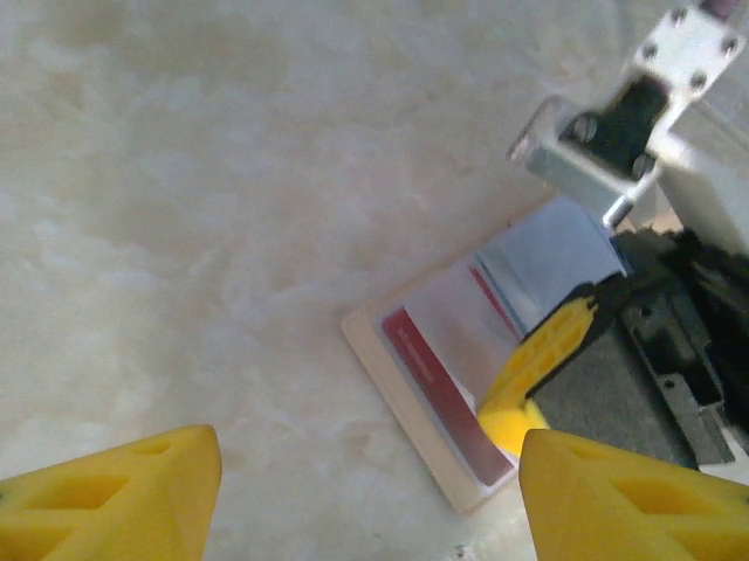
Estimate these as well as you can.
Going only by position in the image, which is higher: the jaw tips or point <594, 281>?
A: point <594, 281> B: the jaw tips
A: point <594, 281>
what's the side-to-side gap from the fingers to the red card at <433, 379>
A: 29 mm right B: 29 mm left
A: 29 mm right
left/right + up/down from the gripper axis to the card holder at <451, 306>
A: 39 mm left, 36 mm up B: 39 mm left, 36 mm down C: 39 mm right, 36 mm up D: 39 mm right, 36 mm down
D: 39 mm right, 36 mm down
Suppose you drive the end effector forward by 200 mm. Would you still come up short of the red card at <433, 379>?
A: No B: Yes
A: No
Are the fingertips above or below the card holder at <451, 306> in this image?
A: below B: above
A: below
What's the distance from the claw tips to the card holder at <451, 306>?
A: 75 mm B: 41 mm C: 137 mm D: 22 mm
C: 137 mm
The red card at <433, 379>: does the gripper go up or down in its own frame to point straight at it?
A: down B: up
A: down
